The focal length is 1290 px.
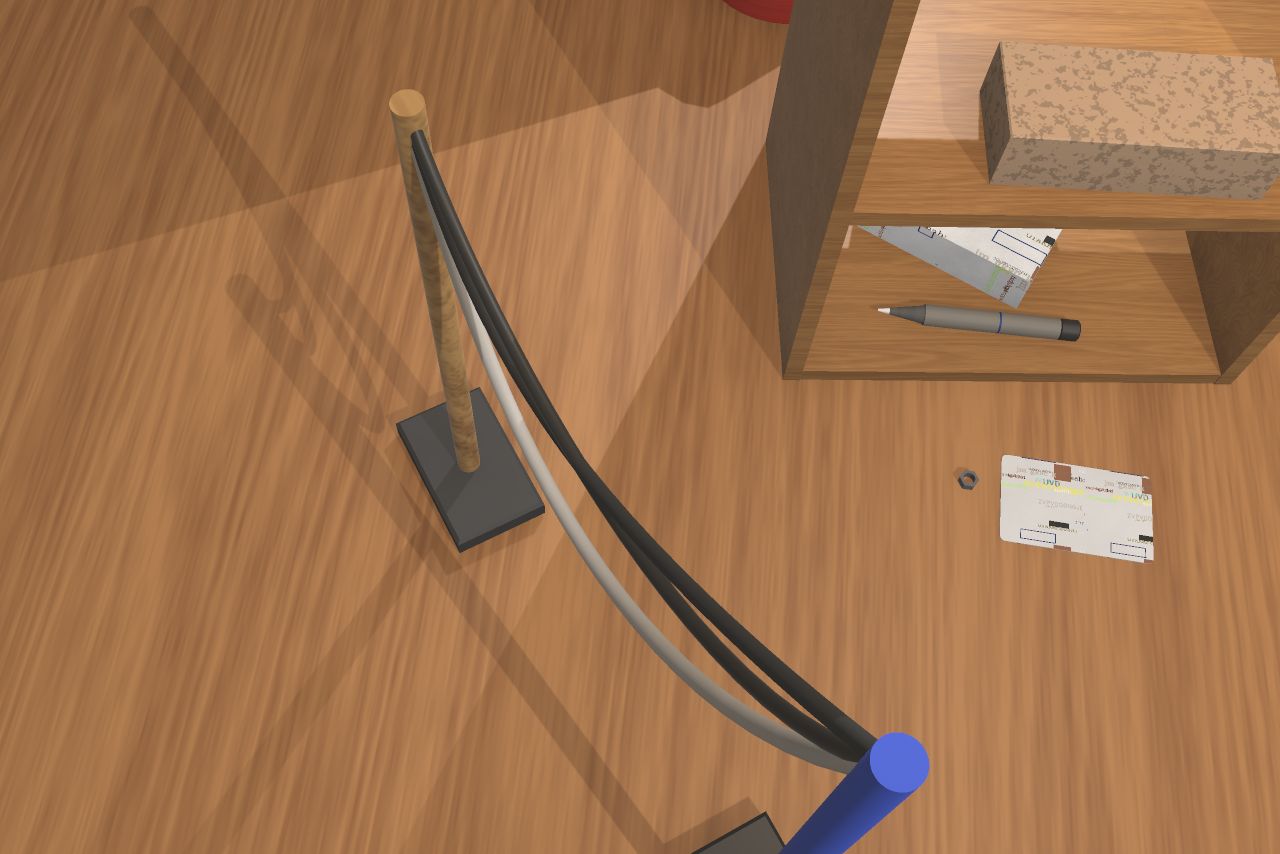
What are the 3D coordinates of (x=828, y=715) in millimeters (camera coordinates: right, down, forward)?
(44, 67, 301)

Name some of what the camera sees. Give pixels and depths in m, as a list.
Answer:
- nut (969, 475): 0.735 m
- marker (989, 321): 0.760 m

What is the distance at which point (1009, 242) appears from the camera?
0.764m

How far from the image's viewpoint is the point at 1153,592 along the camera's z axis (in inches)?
27.96

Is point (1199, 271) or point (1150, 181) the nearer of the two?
point (1150, 181)

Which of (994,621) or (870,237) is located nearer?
(994,621)

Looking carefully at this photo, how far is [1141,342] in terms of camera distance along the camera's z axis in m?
0.772

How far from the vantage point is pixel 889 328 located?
0.768 meters

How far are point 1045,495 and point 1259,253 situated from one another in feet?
0.587

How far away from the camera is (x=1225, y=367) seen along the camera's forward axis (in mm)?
759

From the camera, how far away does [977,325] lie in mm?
761

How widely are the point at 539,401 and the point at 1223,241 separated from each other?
50.0 centimetres

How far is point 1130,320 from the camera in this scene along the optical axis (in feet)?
2.554

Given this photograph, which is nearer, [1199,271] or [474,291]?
[474,291]

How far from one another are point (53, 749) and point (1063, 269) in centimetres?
62.9

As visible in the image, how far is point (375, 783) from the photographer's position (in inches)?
25.41

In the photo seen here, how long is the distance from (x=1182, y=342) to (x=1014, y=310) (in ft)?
0.332

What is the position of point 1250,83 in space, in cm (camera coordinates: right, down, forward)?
(29.1, -16.4, 61.6)
